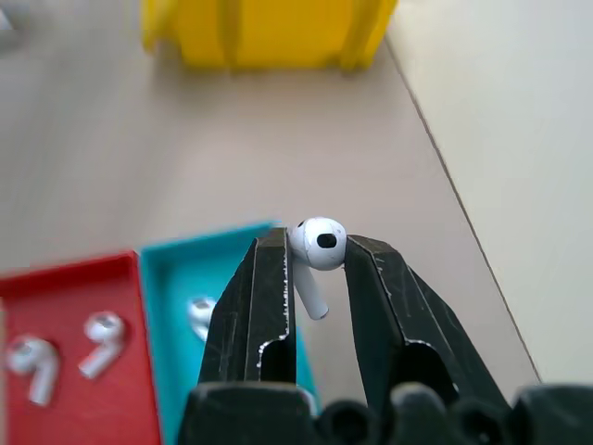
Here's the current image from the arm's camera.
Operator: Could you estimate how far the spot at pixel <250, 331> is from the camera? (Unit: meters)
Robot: 0.061 m
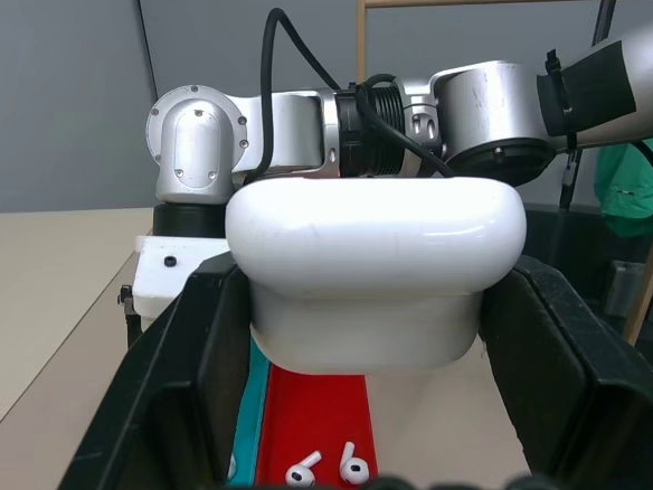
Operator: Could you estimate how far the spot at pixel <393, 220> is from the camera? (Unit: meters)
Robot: 0.073 m
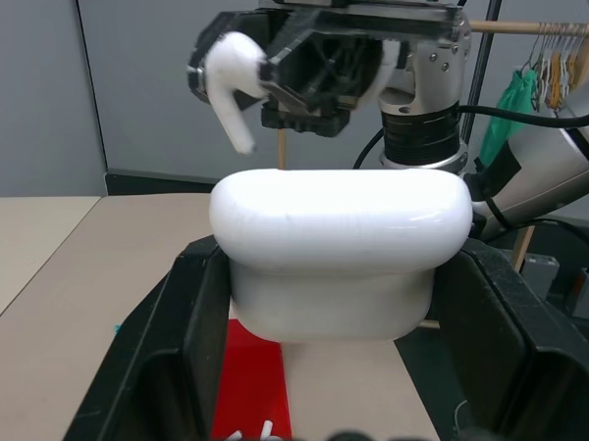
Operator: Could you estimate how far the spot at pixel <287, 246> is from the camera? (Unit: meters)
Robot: 0.073 m
